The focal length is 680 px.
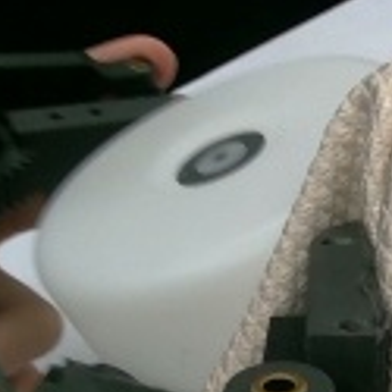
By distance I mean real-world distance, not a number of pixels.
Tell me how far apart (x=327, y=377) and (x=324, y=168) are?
38 millimetres

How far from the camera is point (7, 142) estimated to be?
0.586 feet

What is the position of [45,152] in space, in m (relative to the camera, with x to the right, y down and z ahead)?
(-0.036, -0.011, 0.182)

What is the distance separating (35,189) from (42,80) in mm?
33

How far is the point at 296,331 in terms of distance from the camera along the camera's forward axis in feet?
0.282

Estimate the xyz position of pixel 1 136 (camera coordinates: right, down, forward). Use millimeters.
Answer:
(-44, -14, 177)

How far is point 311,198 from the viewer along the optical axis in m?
0.099

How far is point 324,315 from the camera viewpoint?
76 mm

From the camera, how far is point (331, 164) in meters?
0.098

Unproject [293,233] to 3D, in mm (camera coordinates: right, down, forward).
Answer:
(14, 5, 98)

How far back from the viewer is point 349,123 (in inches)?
3.82

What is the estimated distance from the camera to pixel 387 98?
0.310ft

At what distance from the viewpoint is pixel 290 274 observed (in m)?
0.095

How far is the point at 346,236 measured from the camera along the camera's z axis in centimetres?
9.3
